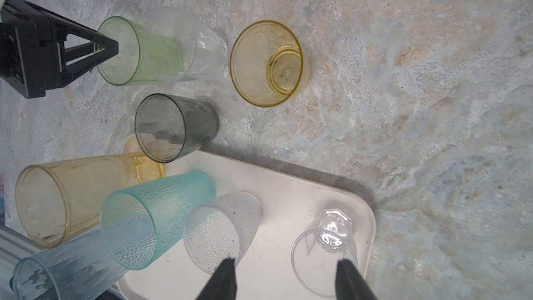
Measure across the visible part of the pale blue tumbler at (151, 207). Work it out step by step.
Actual size ≈ 7.2 cm
Endpoints: (134, 186), (178, 240)
Size in the image = √((178 - 134)² + (240 - 186)²) = 70 px
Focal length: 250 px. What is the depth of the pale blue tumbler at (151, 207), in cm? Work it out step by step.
Depth = focal length × actual size / size in the image = 250 × 7.2 / 70 = 25.7 cm
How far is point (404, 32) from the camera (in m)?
0.268
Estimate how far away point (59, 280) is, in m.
0.273
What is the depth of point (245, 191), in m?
0.347
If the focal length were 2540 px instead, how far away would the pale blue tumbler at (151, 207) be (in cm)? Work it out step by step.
Depth = focal length × actual size / size in the image = 2540 × 7.2 / 70 = 261.3 cm
